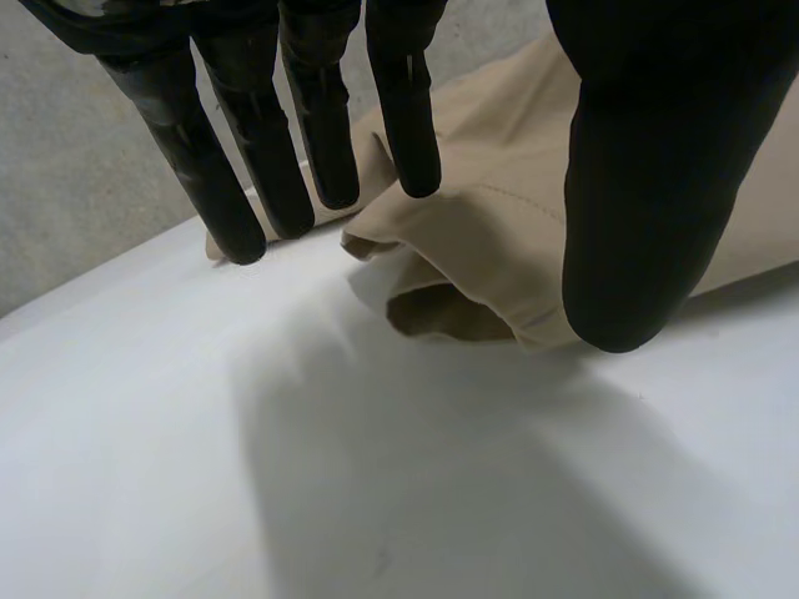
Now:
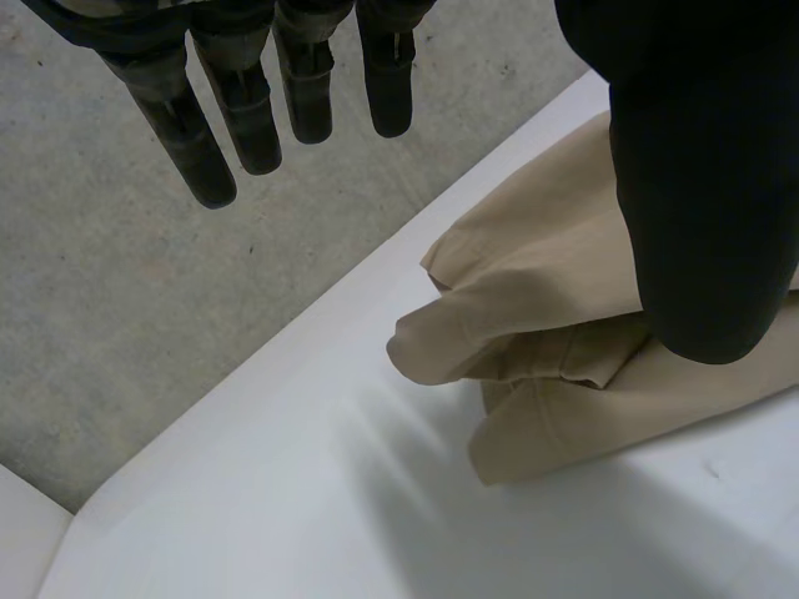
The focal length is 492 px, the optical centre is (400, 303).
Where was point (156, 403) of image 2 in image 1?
[88, 240]
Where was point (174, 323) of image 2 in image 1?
[120, 162]
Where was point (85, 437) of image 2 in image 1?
[5, 256]
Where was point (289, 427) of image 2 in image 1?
[215, 265]
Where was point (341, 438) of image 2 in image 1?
[262, 272]
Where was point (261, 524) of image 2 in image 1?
[166, 331]
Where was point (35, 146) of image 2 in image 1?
out of view
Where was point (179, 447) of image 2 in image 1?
[102, 280]
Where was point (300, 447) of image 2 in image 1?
[221, 279]
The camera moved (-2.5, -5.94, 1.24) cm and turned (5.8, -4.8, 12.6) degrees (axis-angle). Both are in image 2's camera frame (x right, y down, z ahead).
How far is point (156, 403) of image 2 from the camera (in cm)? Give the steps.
Same point in image 1: (88, 240)
Lens distortion: small
With the camera's turn undone = (88, 240) rotated by (-5.8, 4.8, -12.6) degrees = (142, 353)
Parallax in y = 353 - 403 = -50 px
Pixels from centre = 353 - 303 = 50 px
Depth = (focal length × move down - pixels from centre × move ahead) / parallax = (492 × (-5.94) - 50 × 1.24) / (-50) = (-2922.48 - 62) / (-50) = -2984.48 / (-50) = 59.7 cm
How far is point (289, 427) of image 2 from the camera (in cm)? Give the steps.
Same point in image 1: (215, 265)
Lens distortion: small
With the camera's turn undone = (215, 265) rotated by (-5.8, 4.8, -12.6) degrees = (262, 351)
Parallax in y = 351 - 427 = -76 px
Pixels from centre = 351 - 303 = 48 px
Depth = (focal length × move down - pixels from centre × move ahead) / parallax = (492 × (-5.94) - 48 × 1.24) / (-76) = (-2922.48 - 59.52) / (-76) = -2982 / (-76) = 39.2 cm
